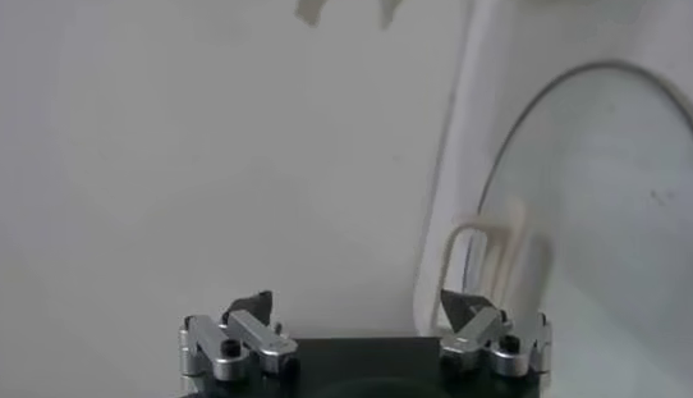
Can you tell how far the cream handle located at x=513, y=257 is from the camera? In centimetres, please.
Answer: about 29 cm
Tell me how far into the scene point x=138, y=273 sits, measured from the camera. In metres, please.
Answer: about 0.71 m
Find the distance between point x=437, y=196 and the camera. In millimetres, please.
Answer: about 630 mm
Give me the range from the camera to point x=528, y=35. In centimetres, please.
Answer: about 37 cm
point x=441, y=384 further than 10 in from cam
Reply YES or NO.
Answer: NO
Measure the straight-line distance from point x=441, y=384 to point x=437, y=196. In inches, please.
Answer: about 20 in
